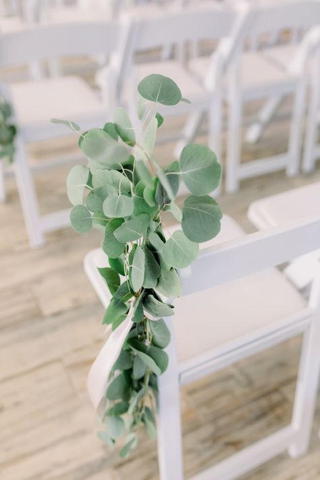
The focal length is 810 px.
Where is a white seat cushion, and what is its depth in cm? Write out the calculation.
Position in the image: (231, 306)
Opposite edges: (176, 340), (284, 277)
Span in pixels = sqrt((284 - 176)**2 + (340 - 277)**2) = 125 px
Actual span ~ 27.7 cm
Depth = focal length * actual span / span in pixels = 810 * 27.7 / 125 = 179.5 cm
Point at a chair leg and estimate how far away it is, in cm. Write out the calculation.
Position in the image: (28, 196)
Opposite edges: (17, 139), (37, 246)
Span in pixels = sqrt((37 - 17)**2 + (246 - 139)**2) = 109 px
Actual span ~ 34.7 cm
Depth = focal length * actual span / span in pixels = 810 * 34.7 / 109 = 257.9 cm
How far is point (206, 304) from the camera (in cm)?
180.8
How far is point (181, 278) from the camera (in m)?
1.413
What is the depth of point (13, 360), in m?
2.232
